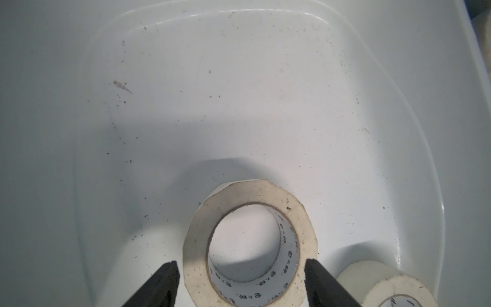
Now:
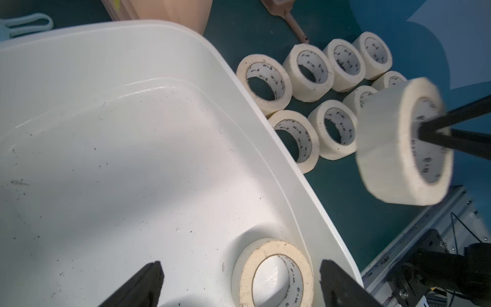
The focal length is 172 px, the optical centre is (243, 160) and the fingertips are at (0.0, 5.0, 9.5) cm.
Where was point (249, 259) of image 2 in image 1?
[374, 289]
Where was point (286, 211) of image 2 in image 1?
[423, 239]
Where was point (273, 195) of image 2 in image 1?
[406, 209]
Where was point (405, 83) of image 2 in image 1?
out of view
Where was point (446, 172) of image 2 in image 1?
out of view
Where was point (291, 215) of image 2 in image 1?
[439, 250]
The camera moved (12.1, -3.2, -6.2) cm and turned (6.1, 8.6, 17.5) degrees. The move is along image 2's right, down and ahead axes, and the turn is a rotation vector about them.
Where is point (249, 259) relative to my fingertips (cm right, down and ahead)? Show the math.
In image 1: (374, 289)
Lens distortion: small
With the camera's turn undone = (374, 289) rotated by (-6.1, -8.6, -17.5) degrees = (377, 261)
Shift in x = 377 - 249 = 128 px
Pixels from centre = 377 - 243 = 134 px
Depth = (focal length * move right - pixels from centre * move ahead) / shift = (172 * 12.1 - 134 * (-6.2)) / 128 = (2081.2 - (-830.8)) / 128 = 2912 / 128 = 22.8 cm
Right of the camera: about 0.9 cm
Down from the camera: about 12.3 cm
Offset = (right, down, depth) - fingertips = (0.9, 12.3, 22.8) - (0.0, 5.0, 9.5) = (0.9, 7.3, 13.3) cm
Between the fingers? no
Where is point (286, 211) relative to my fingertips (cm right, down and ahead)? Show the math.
In image 1: (423, 239)
Lens distortion: small
With the camera's turn undone = (423, 239) rotated by (-6.1, -8.6, -17.5) degrees = (397, 200)
Shift in x = 397 - 286 = 111 px
Pixels from centre = 397 - 243 = 154 px
Depth = (focal length * move right - pixels from centre * move ahead) / shift = (172 * 12.1 - 154 * (-6.2)) / 111 = (2081.2 - (-954.8)) / 111 = 3036 / 111 = 27.4 cm
Right of the camera: about 6.9 cm
Down from the camera: about 7.6 cm
Offset = (right, down, depth) - fingertips = (6.9, 7.6, 27.4) - (0.0, 5.0, 9.5) = (6.9, 2.6, 17.9) cm
Between the fingers? no
